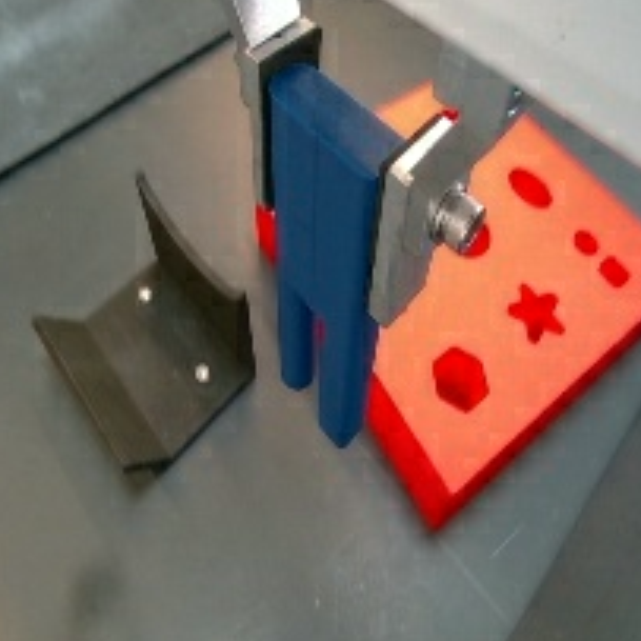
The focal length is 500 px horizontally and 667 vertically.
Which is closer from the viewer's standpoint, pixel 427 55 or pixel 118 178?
pixel 118 178

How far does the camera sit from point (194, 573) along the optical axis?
0.303 meters

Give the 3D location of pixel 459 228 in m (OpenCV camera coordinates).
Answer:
(0.030, -0.015, 0.108)

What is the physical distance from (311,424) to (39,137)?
346mm

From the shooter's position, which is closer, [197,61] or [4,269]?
[4,269]

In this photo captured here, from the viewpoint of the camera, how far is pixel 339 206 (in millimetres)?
125

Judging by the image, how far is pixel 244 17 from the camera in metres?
0.123

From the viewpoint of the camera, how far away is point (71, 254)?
1.368ft

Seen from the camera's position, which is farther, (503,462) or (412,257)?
(503,462)

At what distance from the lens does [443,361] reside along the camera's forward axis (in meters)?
0.322

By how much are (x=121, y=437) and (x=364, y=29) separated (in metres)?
0.448

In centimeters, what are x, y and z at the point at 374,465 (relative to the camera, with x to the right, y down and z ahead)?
(3.7, 7.5, 33.9)

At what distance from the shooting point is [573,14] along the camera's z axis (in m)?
0.065

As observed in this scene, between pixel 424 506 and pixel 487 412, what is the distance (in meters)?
0.061

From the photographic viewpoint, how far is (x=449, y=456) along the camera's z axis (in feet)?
0.949

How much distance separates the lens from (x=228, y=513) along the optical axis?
1.052 feet

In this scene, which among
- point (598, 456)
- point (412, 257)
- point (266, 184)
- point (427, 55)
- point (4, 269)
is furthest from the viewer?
point (427, 55)

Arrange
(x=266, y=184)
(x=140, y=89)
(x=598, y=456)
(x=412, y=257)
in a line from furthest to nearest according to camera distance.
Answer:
(x=140, y=89) → (x=598, y=456) → (x=266, y=184) → (x=412, y=257)

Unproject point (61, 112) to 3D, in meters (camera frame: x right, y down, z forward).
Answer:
(-0.255, -0.154, 0.478)

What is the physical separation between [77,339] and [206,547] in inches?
5.95

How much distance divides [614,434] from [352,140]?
323mm

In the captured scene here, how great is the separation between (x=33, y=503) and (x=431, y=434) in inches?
10.28

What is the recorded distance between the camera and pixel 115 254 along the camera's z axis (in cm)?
41.8
